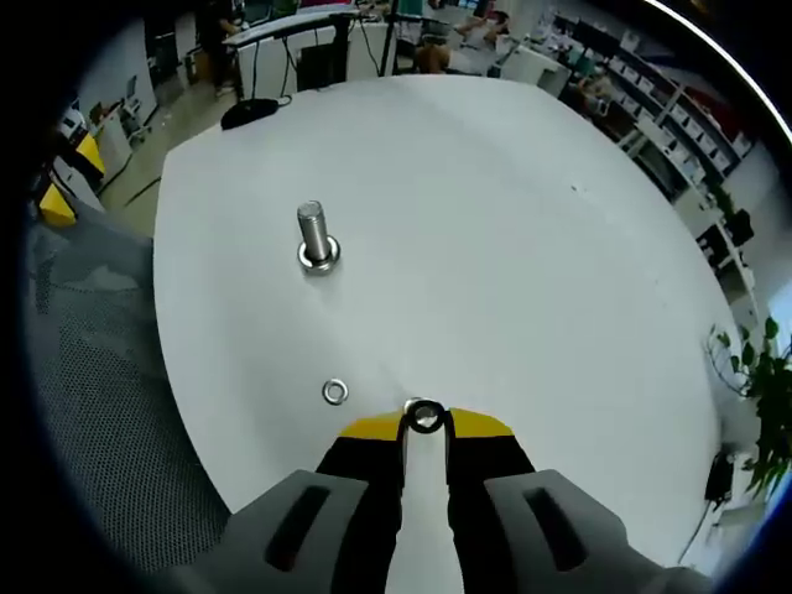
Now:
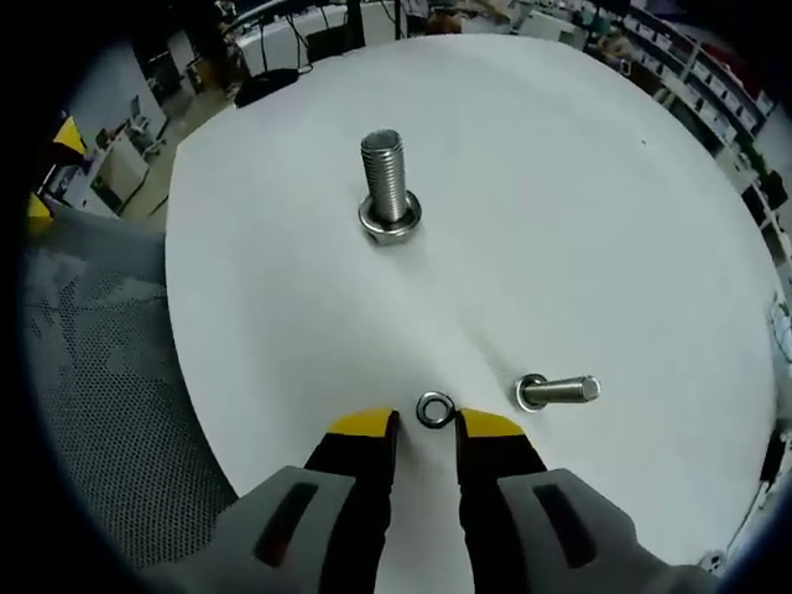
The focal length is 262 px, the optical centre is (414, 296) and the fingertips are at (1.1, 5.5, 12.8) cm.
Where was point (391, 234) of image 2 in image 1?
[318, 268]
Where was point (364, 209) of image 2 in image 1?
[301, 249]
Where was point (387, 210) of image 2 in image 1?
[316, 253]
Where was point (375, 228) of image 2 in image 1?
[307, 263]
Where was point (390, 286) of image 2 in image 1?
[315, 310]
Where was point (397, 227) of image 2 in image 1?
[323, 263]
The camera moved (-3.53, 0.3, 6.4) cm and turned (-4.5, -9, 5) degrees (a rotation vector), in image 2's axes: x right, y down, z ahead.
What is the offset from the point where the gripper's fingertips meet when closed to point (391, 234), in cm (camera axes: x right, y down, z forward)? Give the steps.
Same point in image 1: (318, 268)
Lens distortion: too large to triangulate
Depth by eye: about 14.8 cm
Right of the camera = (x - centre x) * depth / focal length = (391 - 414) * 14.8 / 262 = -1.3 cm
Down from the camera = (y - centre y) * depth / focal length = (234 - 296) * 14.8 / 262 = -3.5 cm
From the fingertips = (right, down, depth) - fingertips = (-1.3, -3.5, 14.8) - (1.1, 5.5, 12.8) = (-2.4, -9.0, 2.0) cm
Between the fingers? no
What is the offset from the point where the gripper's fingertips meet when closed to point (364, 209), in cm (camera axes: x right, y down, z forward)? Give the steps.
Same point in image 1: (301, 249)
Lens distortion: small
Corrected for the turn = (301, 249) rotated by (4.5, 9, -5) degrees = (341, 239)
Parallax in y = 239 - 209 = 30 px
Pixels from centre = 239 - 296 = -57 px
Depth = (focal length * move down - pixels from centre * move ahead) / parallax = (262 * 0.3 - (-57) * 6.4) / 30 = (78.6 - (-364.8)) / 30 = 443.4 / 30 = 14.8 cm
Right of the camera: about -2.9 cm
Down from the camera: about -5.2 cm
From the fingertips = (right, down, depth) - fingertips = (-2.9, -5.2, 14.8) - (1.1, 5.5, 12.8) = (-4.0, -10.7, 2.0) cm
Between the fingers? no
